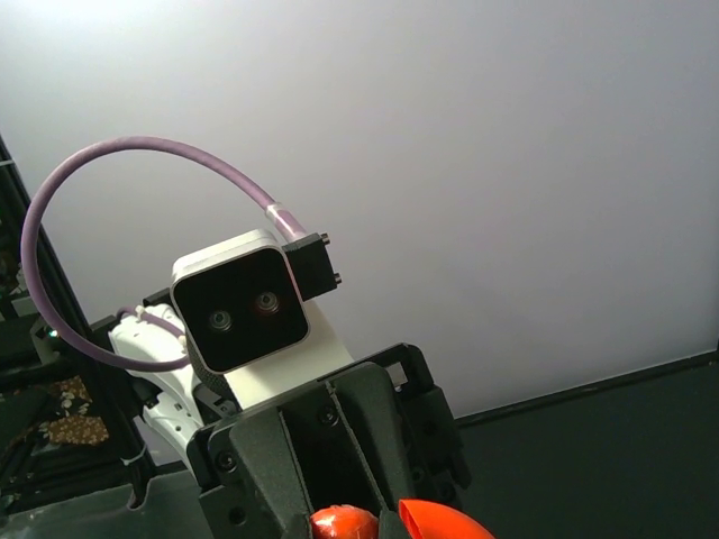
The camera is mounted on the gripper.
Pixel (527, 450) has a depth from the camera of 0.703 m.
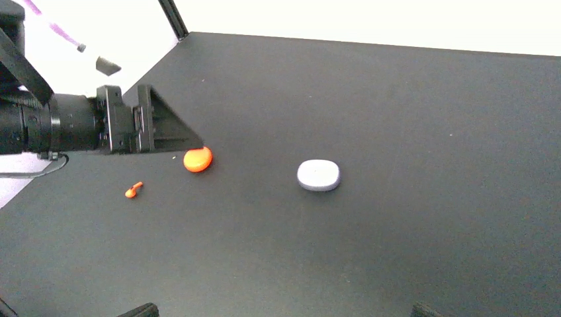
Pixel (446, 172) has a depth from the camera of 0.398 m.
